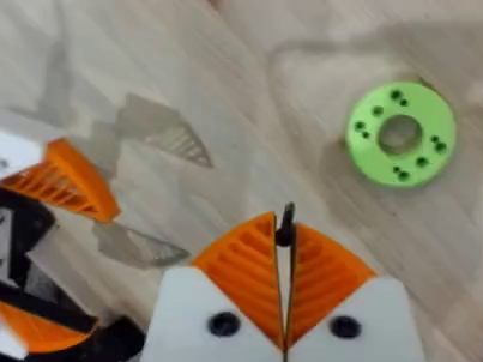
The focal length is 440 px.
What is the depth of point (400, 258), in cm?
42.7
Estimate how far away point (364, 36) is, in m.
0.372
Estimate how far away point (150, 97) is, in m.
0.424
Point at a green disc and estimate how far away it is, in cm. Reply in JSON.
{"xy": [403, 169], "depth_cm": 38.0}
